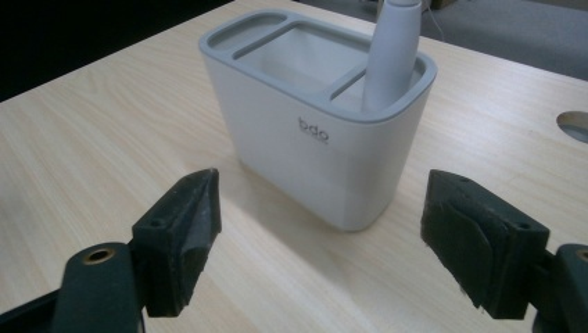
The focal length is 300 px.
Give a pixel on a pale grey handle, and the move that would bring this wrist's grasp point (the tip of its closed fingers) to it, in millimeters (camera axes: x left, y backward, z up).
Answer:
(391, 53), offset (-38, -32, 61)

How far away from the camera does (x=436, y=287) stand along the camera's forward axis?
0.198 metres

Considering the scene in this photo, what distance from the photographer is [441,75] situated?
35.4cm

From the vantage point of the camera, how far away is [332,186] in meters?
0.190

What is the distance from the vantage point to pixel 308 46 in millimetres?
230

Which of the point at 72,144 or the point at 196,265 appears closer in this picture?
the point at 196,265

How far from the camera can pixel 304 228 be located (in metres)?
0.234

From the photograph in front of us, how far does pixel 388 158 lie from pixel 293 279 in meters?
0.105

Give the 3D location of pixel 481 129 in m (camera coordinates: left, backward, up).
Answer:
(-0.183, -0.291, 0.036)

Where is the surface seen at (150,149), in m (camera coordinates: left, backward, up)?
(0.144, -0.303, 0.017)

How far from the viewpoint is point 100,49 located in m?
0.739

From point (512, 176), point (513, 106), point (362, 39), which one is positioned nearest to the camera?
point (362, 39)

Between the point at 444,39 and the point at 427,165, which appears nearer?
the point at 427,165

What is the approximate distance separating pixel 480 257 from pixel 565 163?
0.877 ft

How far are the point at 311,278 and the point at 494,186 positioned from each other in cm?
17.0

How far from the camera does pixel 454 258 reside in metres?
0.082

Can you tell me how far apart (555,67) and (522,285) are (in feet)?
6.267

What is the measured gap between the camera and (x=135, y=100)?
0.361m
